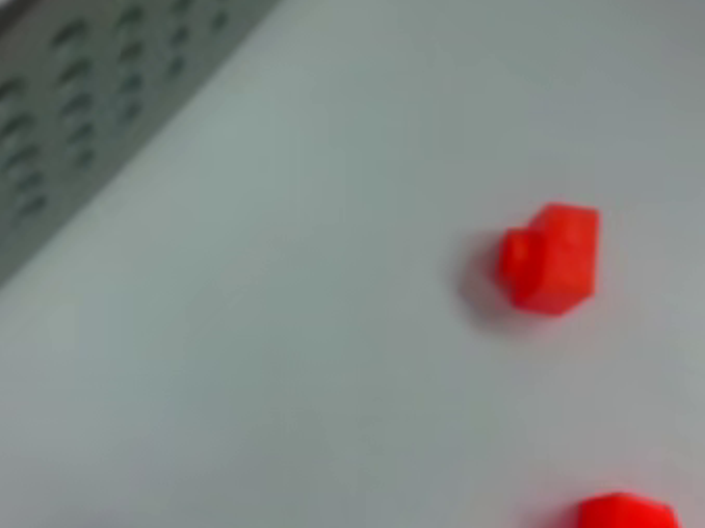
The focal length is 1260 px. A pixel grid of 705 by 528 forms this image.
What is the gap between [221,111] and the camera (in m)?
0.234

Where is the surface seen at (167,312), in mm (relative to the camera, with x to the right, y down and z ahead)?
(-33, 9, 222)

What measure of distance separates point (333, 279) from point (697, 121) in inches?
3.10

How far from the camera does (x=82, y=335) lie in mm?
218

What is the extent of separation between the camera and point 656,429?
0.235 meters

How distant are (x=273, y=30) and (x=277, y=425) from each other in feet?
0.246

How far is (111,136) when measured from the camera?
193 millimetres

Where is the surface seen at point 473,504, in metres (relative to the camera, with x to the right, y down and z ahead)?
(0.021, 0.042, 0.224)

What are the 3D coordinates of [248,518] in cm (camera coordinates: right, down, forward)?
(-1.8, 4.4, 21.6)

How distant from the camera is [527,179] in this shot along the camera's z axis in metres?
0.243

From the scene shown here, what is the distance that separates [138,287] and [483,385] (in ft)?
0.212

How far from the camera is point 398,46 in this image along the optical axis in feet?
0.804

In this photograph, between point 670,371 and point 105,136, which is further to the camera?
point 670,371

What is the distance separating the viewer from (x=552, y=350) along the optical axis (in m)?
0.235

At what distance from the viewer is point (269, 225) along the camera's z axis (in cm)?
23.0

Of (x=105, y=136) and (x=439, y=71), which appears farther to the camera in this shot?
(x=439, y=71)

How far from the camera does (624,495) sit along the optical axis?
0.216m

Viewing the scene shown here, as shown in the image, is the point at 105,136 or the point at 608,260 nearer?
the point at 105,136

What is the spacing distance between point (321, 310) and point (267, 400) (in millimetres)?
19

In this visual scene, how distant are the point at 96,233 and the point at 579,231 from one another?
85 millimetres

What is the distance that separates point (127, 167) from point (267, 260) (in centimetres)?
3.0
